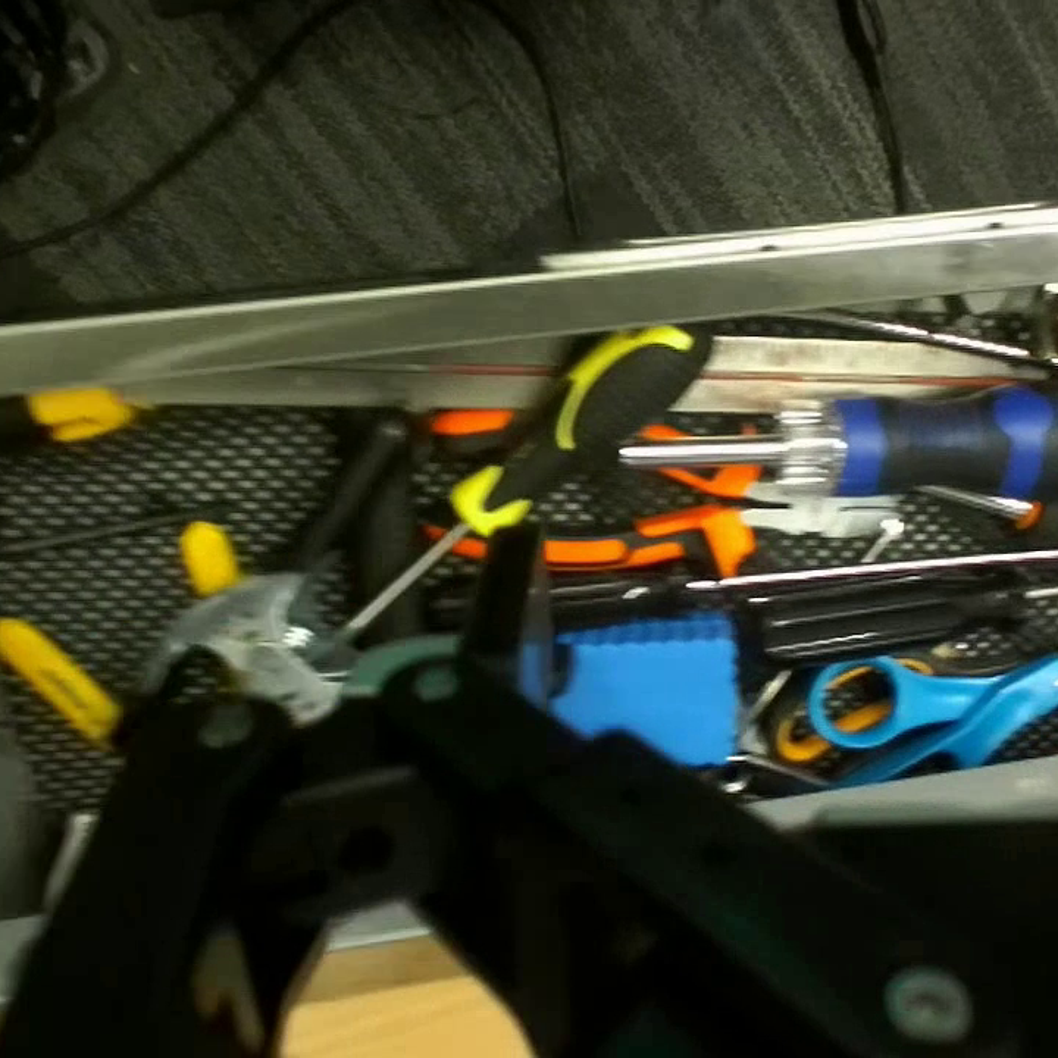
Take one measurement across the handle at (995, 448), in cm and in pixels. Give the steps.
True size ≈ 3.9 cm
Edges: (994, 392), (996, 493)
Size in the image = √((996 - 994)² + (493 - 392)²) = 101 px
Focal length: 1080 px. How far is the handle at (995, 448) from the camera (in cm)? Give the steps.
Distance = focal length · true size / size in the image = 1080 · 3.9 / 101 = 41.7 cm
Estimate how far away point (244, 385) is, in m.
0.37
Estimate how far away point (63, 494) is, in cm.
39.8
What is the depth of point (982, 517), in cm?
44.1
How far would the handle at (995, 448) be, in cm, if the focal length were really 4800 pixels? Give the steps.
Distance = focal length · true size / size in the image = 4800 · 3.9 / 101 = 185.3 cm
